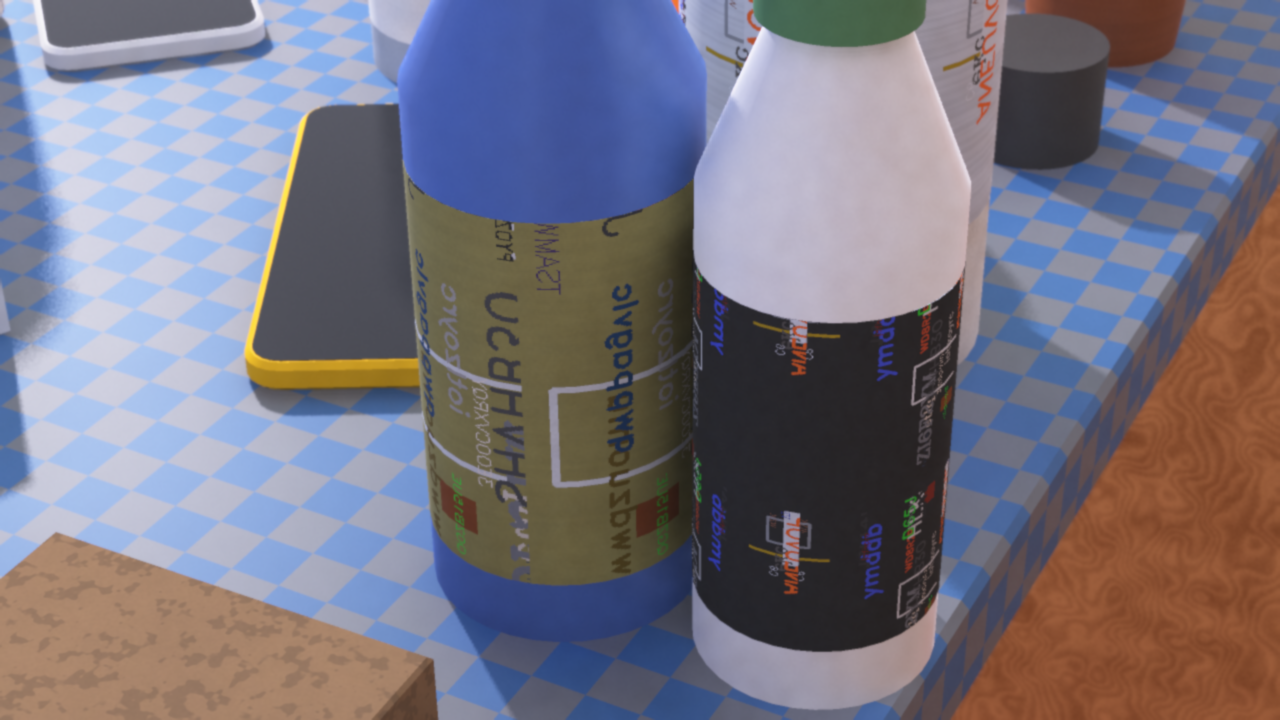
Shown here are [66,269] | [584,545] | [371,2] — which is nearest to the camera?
[584,545]

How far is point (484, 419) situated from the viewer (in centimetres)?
43.0

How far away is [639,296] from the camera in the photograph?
41.6 cm

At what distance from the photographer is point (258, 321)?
54.7 centimetres

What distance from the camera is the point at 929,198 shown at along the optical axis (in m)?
0.384

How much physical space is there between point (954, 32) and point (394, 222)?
174mm

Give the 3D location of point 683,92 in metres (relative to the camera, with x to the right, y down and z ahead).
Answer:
(0.008, -0.049, 0.405)

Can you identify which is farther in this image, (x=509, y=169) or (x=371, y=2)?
(x=371, y=2)

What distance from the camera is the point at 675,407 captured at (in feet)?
1.434

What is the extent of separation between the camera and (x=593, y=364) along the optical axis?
1.376 ft

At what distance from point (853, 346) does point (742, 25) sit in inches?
4.73

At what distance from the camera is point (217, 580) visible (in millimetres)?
474

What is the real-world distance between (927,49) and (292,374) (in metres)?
0.171

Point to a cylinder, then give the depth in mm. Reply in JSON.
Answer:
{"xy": [1050, 92], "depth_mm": 615}

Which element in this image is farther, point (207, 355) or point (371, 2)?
point (371, 2)

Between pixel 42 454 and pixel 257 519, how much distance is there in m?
0.060

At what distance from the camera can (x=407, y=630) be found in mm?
459

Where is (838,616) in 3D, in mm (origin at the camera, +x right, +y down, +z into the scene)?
(38, 50, 424)
